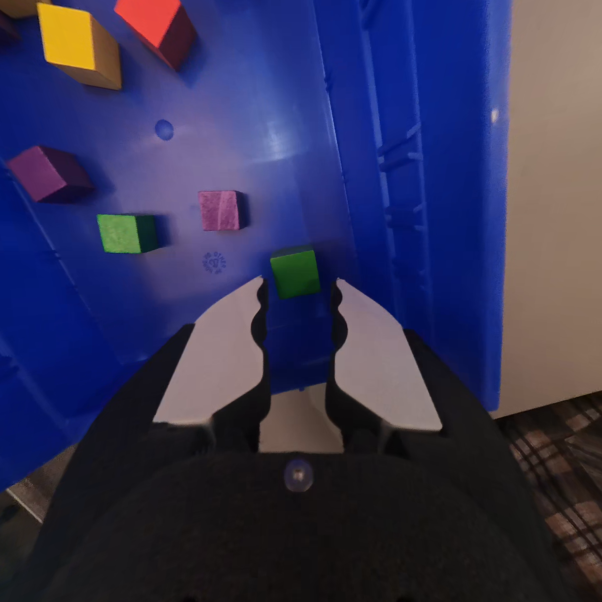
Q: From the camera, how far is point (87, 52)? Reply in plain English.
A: It's roughly 110 millimetres from the lens.
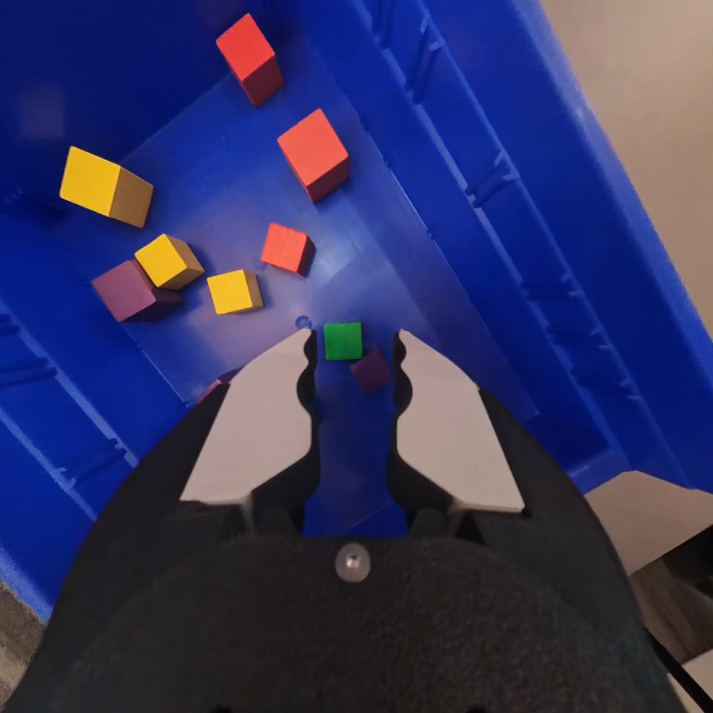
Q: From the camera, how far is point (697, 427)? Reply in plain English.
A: It's roughly 99 millimetres from the lens.
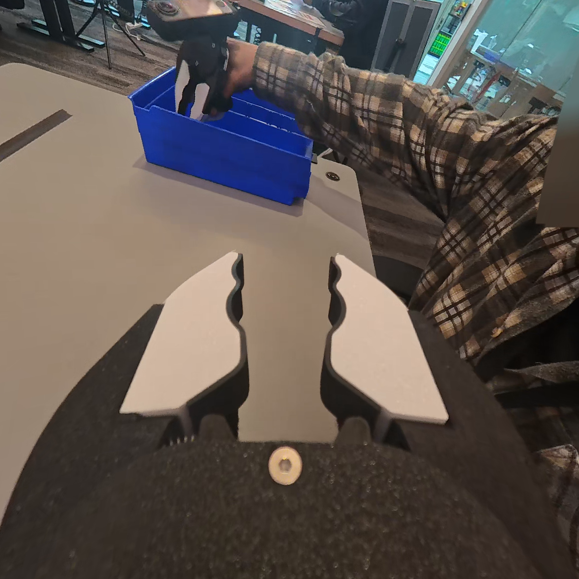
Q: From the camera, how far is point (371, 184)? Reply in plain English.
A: It's roughly 2277 millimetres from the lens.
